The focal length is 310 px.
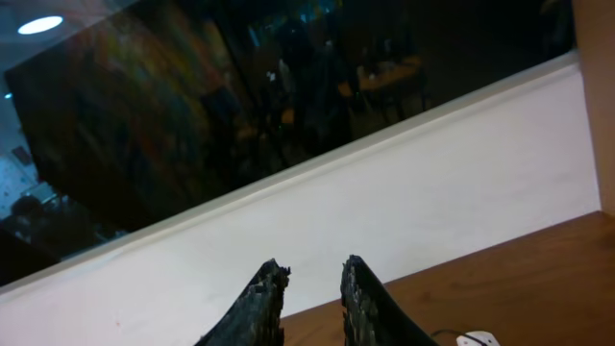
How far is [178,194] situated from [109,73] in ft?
1.008

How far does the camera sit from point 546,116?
64.6cm

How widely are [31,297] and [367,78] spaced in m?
1.020

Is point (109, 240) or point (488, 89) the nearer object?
point (488, 89)

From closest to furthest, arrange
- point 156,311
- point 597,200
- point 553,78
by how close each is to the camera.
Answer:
point 553,78 → point 597,200 → point 156,311

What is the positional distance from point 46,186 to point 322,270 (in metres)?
0.707

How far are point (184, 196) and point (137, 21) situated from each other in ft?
1.299

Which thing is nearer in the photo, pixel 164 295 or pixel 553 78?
pixel 553 78

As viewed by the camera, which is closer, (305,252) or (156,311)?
(305,252)

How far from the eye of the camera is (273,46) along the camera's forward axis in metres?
0.658

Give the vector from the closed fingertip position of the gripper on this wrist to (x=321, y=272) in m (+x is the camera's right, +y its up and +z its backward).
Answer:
(0.043, -0.221, -0.696)

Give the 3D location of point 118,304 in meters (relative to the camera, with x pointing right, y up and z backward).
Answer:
(-0.495, -0.354, -0.823)

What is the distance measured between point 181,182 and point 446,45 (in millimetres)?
675

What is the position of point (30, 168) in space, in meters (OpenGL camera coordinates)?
(-0.654, 0.007, -0.735)

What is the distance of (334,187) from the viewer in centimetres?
70.6

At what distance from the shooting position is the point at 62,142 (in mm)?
715

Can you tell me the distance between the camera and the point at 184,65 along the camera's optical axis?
667 mm

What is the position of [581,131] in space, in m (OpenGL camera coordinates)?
(0.589, 0.086, -0.655)

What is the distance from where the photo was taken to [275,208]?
72.3 cm

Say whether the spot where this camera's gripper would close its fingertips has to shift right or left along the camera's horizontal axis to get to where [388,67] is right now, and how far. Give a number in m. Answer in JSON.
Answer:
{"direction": "right", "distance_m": 0.182}

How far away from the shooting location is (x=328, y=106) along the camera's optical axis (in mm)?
701

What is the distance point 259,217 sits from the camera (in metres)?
0.732

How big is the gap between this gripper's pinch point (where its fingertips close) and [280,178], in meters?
0.627

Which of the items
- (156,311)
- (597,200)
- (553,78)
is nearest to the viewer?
(553,78)

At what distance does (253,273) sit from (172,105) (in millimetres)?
448

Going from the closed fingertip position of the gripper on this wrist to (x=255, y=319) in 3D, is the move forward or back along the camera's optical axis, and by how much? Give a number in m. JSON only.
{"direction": "back", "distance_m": 0.029}

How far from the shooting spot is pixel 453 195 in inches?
28.08
